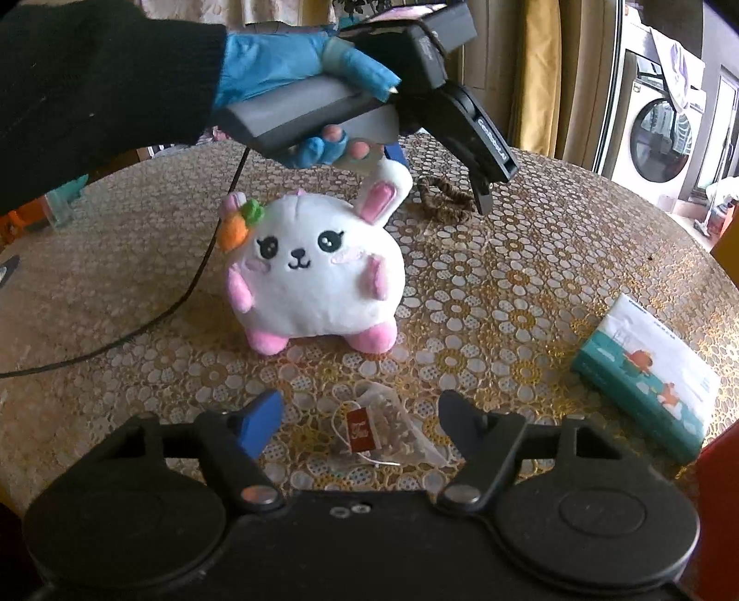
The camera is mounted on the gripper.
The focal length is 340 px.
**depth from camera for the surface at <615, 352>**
17.0 centimeters

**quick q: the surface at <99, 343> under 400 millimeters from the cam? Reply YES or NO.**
YES

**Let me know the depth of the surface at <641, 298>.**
23.0 centimeters

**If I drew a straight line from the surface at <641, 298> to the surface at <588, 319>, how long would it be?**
7.9 centimeters

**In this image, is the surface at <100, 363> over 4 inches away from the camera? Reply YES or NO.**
YES

